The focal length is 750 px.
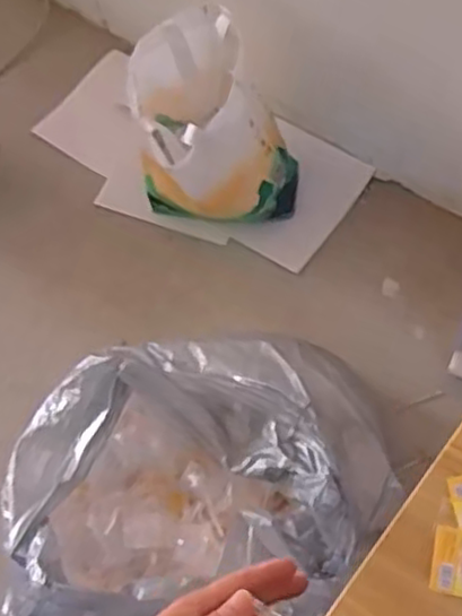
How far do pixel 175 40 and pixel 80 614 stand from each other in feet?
2.837

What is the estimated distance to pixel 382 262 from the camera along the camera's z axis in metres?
1.248

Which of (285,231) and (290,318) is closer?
(290,318)

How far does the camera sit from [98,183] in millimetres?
1612

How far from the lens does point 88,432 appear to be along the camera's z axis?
1.034 metres

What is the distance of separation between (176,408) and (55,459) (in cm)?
18.9

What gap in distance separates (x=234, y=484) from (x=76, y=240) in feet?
2.581

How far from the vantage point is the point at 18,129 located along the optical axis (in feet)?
6.139

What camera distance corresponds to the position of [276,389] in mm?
923

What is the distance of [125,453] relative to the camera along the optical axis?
41.87 inches

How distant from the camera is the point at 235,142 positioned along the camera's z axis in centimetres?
118.0

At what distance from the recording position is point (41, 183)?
170.0 centimetres

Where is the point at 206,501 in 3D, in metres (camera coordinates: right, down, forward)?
(-0.032, 0.255, 0.970)

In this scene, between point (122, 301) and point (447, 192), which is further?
point (122, 301)

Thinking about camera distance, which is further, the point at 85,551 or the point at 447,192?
the point at 447,192

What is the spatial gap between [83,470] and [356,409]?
38.2cm

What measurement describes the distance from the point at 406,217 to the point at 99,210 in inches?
25.30

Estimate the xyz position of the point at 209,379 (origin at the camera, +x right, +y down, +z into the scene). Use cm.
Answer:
(-2.8, 9.9, 102.5)

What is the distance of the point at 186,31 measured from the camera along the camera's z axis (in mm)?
1237

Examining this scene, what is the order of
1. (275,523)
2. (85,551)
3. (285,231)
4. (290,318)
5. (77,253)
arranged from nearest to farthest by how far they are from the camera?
(275,523)
(85,551)
(290,318)
(285,231)
(77,253)

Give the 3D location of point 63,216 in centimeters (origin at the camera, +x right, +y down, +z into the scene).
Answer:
(-33.8, -18.1, 162.1)

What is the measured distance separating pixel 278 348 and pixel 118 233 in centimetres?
60.1

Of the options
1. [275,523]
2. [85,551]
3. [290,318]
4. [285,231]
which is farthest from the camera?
[285,231]
